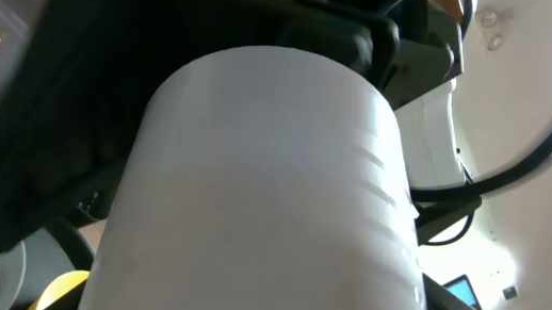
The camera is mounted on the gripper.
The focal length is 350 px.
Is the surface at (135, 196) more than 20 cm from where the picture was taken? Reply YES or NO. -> NO
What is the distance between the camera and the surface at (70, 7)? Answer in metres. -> Estimated at 0.078 m.
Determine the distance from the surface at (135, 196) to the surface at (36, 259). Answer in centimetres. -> About 43.8 cm, straight-line.
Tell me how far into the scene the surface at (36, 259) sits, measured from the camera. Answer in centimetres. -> 39.8 cm, roughly.
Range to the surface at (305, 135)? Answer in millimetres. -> 65 mm.
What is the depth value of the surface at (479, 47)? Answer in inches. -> Approximately 115.9 in.
